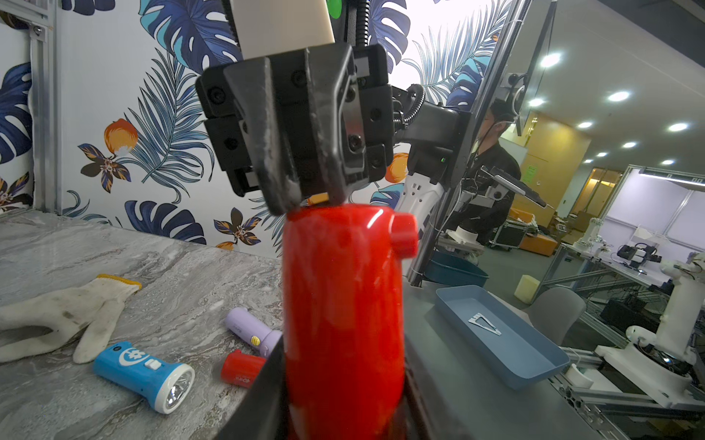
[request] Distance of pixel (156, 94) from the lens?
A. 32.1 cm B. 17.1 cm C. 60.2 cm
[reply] C
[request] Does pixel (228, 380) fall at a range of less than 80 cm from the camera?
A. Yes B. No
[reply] A
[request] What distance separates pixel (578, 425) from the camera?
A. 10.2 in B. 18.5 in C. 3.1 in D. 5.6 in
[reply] B
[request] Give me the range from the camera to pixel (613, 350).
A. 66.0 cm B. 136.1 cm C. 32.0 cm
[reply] A
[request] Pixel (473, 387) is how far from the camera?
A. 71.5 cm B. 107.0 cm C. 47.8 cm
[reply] C
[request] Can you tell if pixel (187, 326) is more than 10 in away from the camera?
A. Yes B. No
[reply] A
